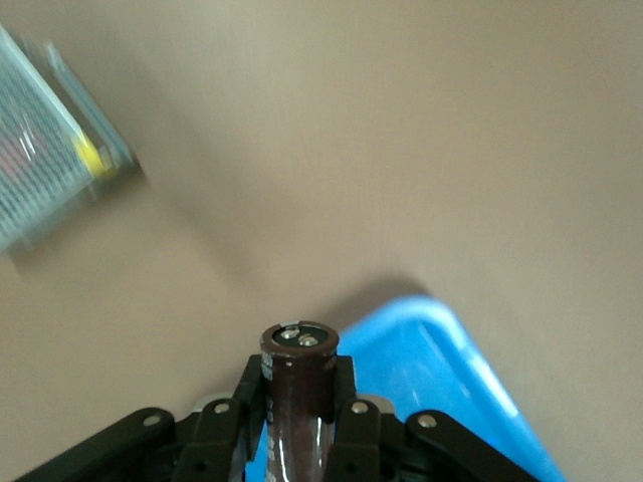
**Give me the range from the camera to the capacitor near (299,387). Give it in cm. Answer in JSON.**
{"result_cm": 13}

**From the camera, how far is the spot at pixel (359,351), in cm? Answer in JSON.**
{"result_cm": 30}

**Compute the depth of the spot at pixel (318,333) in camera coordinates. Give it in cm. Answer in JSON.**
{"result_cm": 15}

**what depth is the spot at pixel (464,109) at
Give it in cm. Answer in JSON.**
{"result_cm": 28}

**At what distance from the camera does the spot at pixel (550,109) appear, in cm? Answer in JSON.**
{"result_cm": 28}

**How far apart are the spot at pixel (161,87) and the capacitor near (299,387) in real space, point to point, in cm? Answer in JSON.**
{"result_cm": 24}

